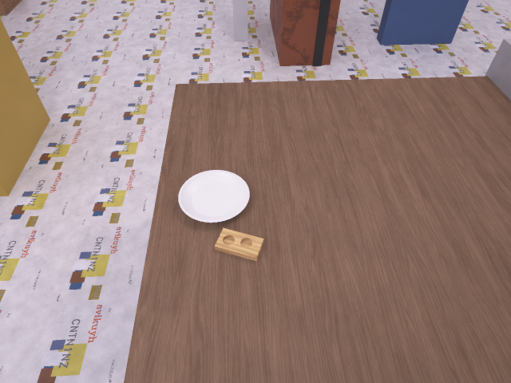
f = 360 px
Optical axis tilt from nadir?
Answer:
43 deg
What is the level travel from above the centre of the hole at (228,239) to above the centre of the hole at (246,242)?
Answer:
3.2 cm
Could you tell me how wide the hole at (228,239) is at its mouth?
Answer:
2.1 cm
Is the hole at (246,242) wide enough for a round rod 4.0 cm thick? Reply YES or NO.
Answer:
NO
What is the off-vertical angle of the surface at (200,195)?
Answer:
90 deg
